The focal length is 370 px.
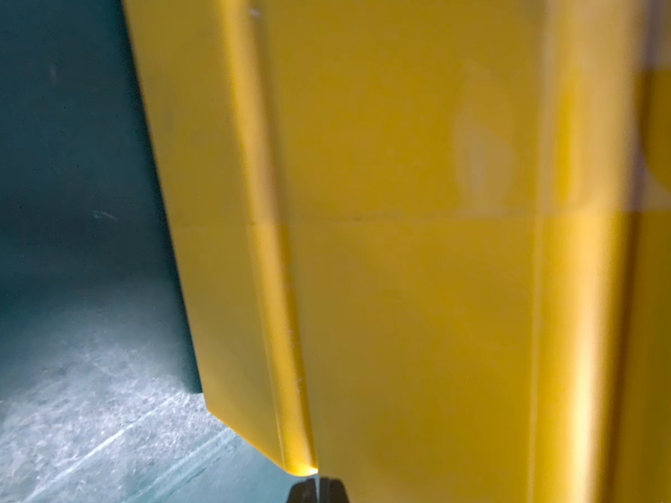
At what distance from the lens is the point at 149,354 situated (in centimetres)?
14.9

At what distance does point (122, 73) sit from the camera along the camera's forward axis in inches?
5.35

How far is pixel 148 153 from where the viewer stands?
0.471 feet

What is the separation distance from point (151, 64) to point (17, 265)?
0.07 meters

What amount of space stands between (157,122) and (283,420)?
0.10 meters

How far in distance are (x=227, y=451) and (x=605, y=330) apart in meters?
0.17

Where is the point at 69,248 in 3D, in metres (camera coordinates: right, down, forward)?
(-0.093, -0.001, 0.127)

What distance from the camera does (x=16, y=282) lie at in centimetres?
11.7

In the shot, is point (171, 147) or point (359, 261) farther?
point (171, 147)

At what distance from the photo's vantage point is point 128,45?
13.7 centimetres

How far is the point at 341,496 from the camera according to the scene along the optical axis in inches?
3.20

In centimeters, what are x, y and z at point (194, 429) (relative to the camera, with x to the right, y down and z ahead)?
(-6.5, 7.7, 16.5)

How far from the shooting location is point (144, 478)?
0.15 m

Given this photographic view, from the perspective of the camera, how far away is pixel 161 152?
0.13 meters

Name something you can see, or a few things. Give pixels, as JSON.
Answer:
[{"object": "cabinet", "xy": [421, 204]}]

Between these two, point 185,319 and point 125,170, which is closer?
point 125,170

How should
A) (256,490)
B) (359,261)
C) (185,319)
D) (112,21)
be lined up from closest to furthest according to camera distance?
(359,261) → (112,21) → (185,319) → (256,490)

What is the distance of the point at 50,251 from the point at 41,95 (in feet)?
0.16
